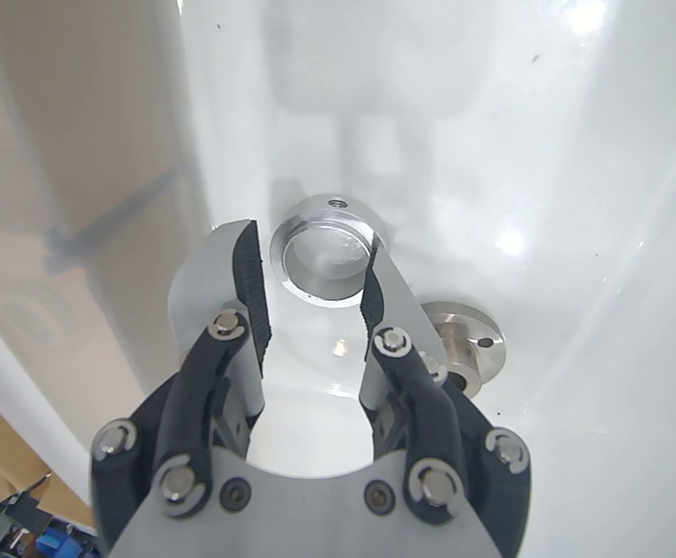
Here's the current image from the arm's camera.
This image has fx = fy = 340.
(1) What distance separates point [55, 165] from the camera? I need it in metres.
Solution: 0.07 m
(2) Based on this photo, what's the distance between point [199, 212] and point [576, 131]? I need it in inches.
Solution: 6 in
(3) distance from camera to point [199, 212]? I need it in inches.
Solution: 6 in
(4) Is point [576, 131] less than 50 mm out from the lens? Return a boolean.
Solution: false
